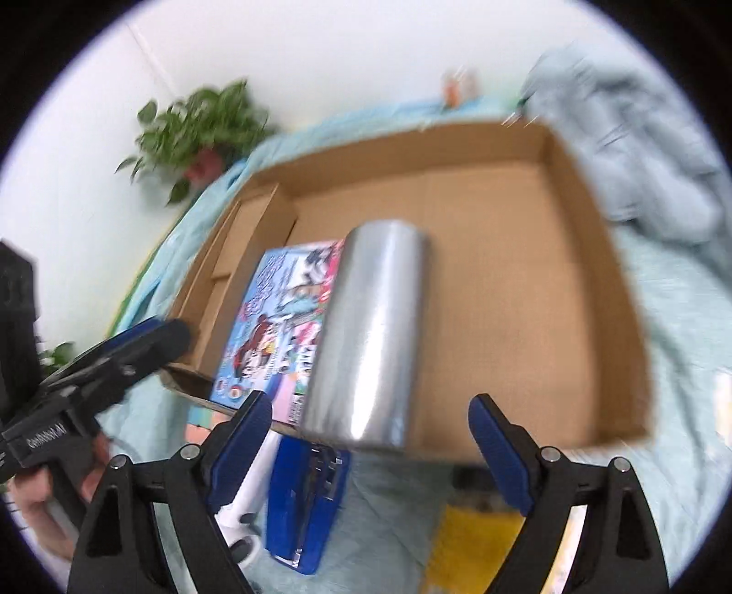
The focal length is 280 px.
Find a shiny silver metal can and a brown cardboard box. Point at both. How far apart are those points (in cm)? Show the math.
Shiny silver metal can: at (371, 338), depth ≈ 17.0 cm
Brown cardboard box: at (590, 256), depth ≈ 18.4 cm
Offset in the image plane ≈ 20.2 cm
Depth offset = 18.4 - 17.0 = 1.4 cm
Total distance = √(offset in the image plane² + depth offset²) = √(20.2² + 1.4²) = 20.2 cm
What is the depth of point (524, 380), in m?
0.193
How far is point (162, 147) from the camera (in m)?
0.523
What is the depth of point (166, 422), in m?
0.293
